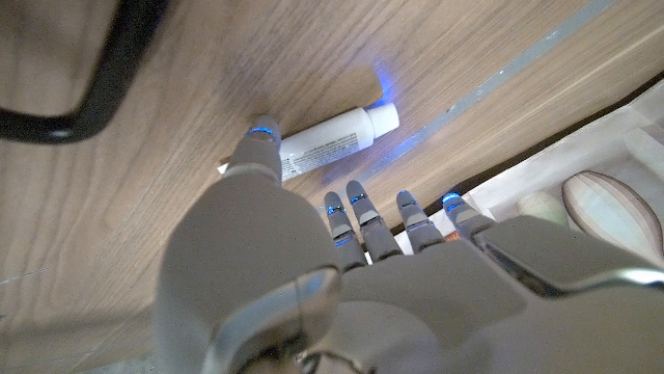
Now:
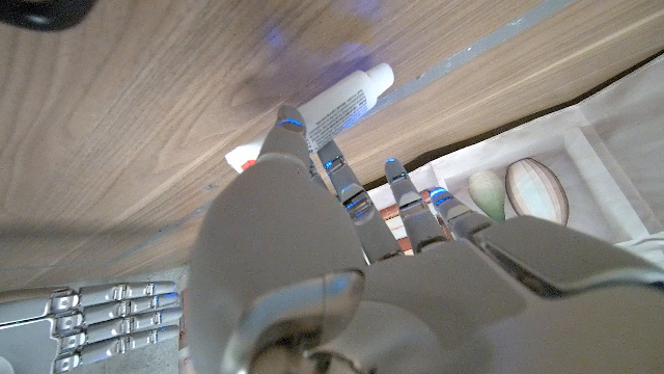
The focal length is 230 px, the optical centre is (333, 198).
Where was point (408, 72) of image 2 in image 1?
[437, 107]
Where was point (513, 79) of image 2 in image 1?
[551, 92]
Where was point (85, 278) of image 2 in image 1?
[126, 357]
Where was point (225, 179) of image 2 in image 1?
hidden
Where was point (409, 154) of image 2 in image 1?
[442, 187]
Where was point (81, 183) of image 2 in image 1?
[119, 269]
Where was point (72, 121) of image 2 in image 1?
[109, 214]
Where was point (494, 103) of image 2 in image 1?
[532, 120]
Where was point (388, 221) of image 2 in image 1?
hidden
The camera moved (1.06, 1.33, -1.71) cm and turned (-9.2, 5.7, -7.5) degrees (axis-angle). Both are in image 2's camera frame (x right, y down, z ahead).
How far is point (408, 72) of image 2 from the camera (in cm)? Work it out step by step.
Match in image 1: (437, 107)
Lens distortion: small, but non-square pixels can throw off triangulation
Estimated depth: about 19.8 cm
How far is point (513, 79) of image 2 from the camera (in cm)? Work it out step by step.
Match in image 1: (551, 92)
Lens distortion: small, but non-square pixels can throw off triangulation
Estimated depth: about 25.0 cm
